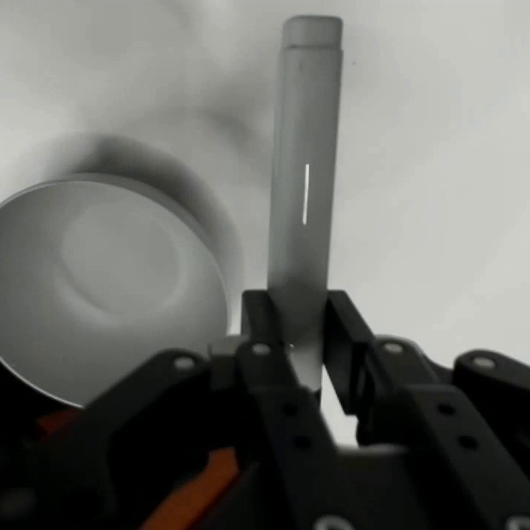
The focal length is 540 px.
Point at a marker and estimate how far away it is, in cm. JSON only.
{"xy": [306, 140], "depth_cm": 15.3}
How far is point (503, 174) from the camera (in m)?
0.336
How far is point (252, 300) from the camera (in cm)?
16.0
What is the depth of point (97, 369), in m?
0.396
